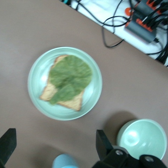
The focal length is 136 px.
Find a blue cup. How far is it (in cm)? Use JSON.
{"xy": [65, 161], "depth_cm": 33.9}
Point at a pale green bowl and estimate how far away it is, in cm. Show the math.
Location: (141, 139)
Edge pixels: (116, 139), (166, 139)
Size in pixels = 166 - 116 = 50 px
Actual size ≈ 13.4 cm
Depth = focal length × actual size / size in pixels = 136 × 13.4 / 50 = 36.4 cm
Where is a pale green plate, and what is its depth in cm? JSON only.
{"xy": [92, 95], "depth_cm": 39.2}
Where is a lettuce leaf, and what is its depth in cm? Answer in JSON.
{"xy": [70, 78], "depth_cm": 36.7}
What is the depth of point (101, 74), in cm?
40.8
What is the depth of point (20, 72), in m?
0.38
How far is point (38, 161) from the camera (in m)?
0.39
